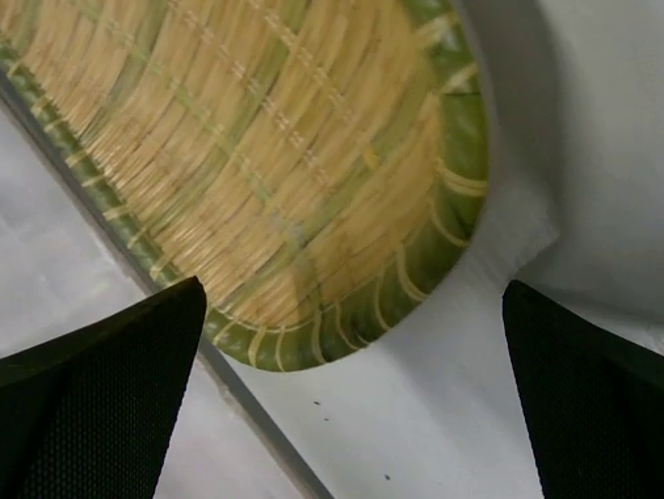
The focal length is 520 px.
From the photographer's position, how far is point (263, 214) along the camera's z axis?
0.18 m

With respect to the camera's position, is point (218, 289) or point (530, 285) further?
point (218, 289)

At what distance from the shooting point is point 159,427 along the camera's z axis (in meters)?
0.12

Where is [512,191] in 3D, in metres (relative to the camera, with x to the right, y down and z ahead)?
(0.047, -0.015, 0.130)

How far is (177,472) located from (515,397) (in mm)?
349

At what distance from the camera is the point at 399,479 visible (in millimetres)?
234

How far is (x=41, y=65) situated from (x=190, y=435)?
0.26m

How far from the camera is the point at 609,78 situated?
0.10 metres

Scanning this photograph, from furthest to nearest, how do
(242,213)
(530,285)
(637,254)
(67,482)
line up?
(242,213) → (530,285) → (637,254) → (67,482)

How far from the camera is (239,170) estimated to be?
7.21 inches

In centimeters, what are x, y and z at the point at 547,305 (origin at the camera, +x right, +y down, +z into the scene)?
(5.1, 1.3, 11.8)

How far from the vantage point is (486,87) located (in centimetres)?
8.8

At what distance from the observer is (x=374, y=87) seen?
124 millimetres

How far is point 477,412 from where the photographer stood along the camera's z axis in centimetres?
18.0

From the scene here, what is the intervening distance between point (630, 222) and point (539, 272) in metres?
0.03

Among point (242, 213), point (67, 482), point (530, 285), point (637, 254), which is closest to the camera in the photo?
point (67, 482)

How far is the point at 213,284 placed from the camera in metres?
0.20

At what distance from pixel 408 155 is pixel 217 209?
9.6 centimetres

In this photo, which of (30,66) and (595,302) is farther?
(30,66)

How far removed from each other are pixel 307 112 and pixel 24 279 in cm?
38.4

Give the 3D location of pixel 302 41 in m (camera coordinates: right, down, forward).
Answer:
(-0.008, -0.057, 0.139)

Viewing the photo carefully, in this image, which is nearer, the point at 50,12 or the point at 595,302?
the point at 595,302

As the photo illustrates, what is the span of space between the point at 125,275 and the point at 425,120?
0.24 meters
